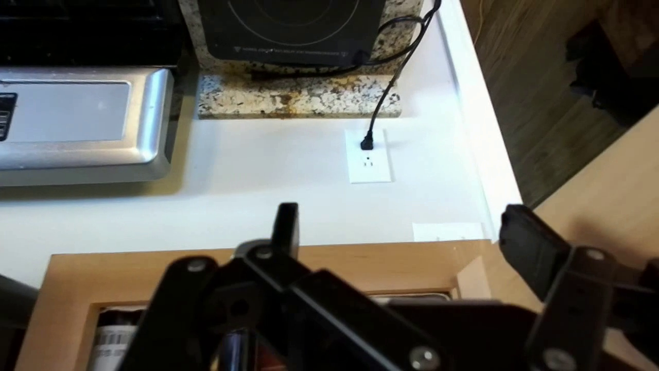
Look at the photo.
From where the camera stands, is the point at <561, 90> or the white outlet near <368, 170> closer?
Options: the white outlet near <368, 170> | the point at <561, 90>
the white outlet near <368, 170>
Quick one: depth of the point at <491, 238>?
Options: 67 cm | 37 cm
67 cm
Compute the depth of the point at <437, 249> in camera coordinates.
Options: 174 cm | 57 cm | 33 cm | 100 cm
33 cm
